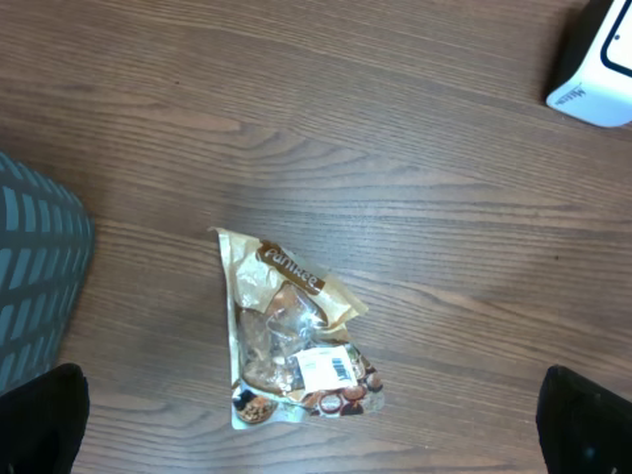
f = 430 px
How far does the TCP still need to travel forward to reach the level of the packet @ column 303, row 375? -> 24.8 cm
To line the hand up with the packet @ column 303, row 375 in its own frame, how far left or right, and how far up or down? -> left 0.4 cm; down 23.5 cm
